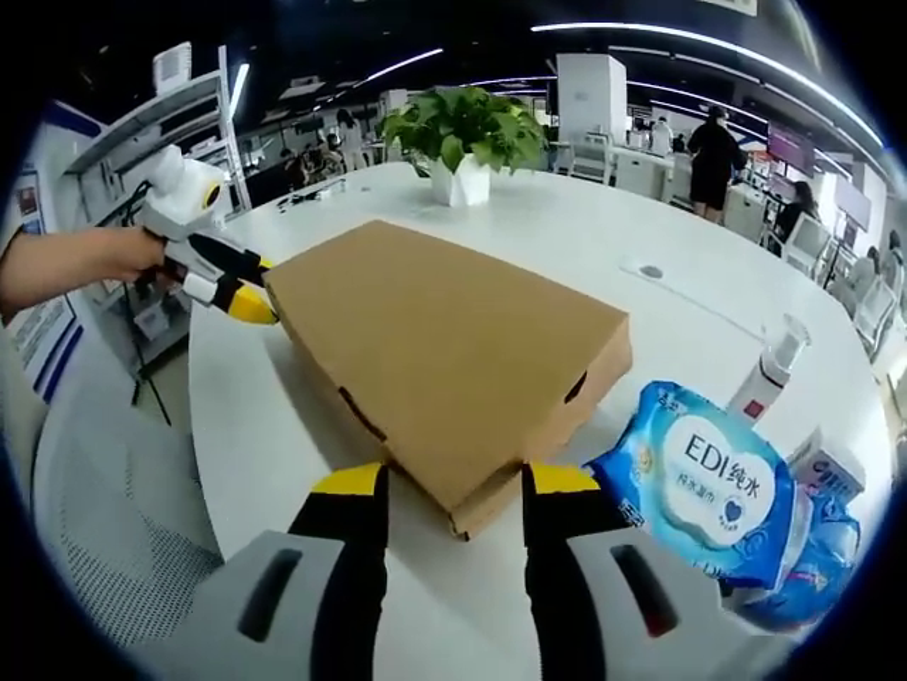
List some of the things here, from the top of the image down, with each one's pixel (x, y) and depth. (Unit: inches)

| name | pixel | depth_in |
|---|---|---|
| green potted plant | [465, 134] | 20.0 |
| white office chair | [591, 152] | 96.4 |
| white office chair | [564, 162] | 114.8 |

